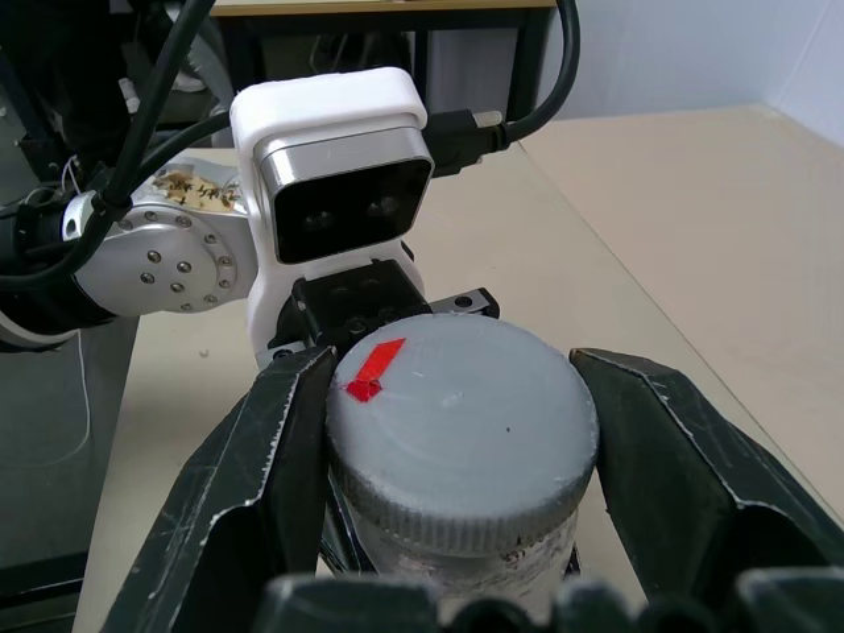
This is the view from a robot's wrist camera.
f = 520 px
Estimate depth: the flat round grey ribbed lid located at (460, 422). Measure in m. 0.083m.
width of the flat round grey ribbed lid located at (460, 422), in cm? 4.4cm.
